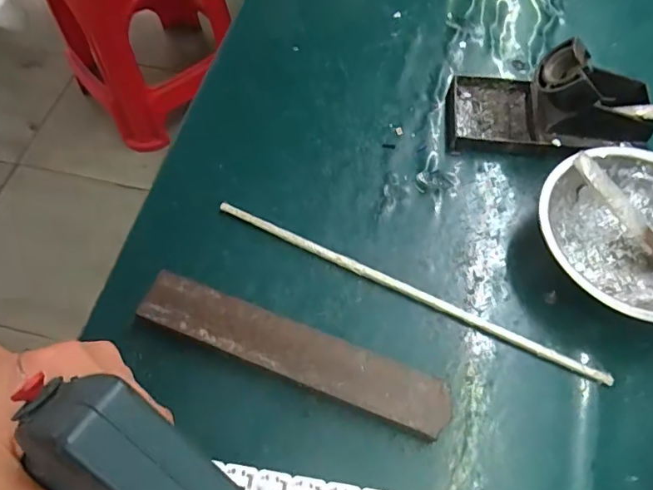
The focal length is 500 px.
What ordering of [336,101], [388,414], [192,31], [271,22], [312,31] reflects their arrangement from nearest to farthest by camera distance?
[388,414], [336,101], [271,22], [312,31], [192,31]

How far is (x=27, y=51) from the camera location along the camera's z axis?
1.30m

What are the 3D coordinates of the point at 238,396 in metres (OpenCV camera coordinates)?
(-0.054, 0.092, 0.310)

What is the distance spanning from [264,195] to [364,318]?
0.399 feet

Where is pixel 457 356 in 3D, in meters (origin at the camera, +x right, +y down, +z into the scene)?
(0.085, 0.071, 0.326)

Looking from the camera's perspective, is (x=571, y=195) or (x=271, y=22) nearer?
(x=571, y=195)

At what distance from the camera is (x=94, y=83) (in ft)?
3.92

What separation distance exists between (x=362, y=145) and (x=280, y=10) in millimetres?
176

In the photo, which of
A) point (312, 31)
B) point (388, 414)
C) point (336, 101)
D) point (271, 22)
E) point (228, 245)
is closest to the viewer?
point (388, 414)

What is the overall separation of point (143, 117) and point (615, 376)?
1107mm

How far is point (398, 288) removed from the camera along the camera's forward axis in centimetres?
34.1

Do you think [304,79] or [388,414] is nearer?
[388,414]

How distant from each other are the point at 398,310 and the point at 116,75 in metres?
1.01

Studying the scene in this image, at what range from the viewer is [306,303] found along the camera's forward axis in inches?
13.53

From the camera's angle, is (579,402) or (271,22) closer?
(579,402)

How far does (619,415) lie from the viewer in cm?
30.8

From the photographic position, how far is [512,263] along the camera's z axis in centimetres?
35.7

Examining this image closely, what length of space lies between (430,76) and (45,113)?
115.4cm

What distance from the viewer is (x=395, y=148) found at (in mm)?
404

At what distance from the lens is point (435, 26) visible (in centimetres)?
46.7

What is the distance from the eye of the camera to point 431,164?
39.5 centimetres

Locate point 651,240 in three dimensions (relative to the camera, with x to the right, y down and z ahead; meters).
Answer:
(0.229, -0.003, 0.355)

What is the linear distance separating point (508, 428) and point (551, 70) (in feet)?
0.84
